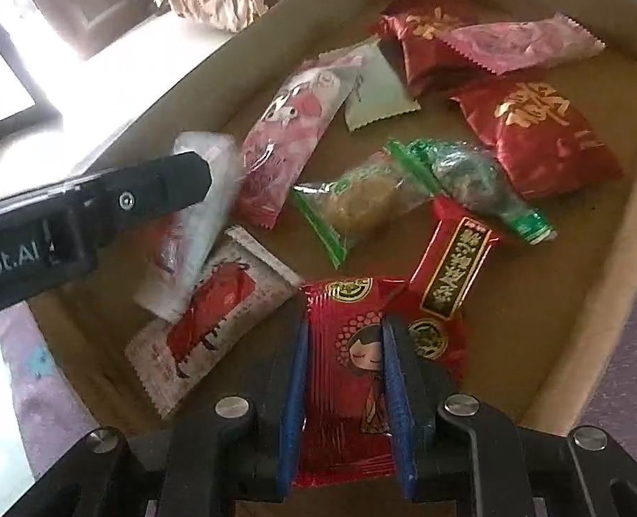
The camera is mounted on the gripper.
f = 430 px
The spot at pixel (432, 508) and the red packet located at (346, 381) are 5.2 centimetres apart.
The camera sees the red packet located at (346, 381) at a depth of 11.2 centimetres.
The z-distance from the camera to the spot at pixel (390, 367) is 10.1 centimetres.
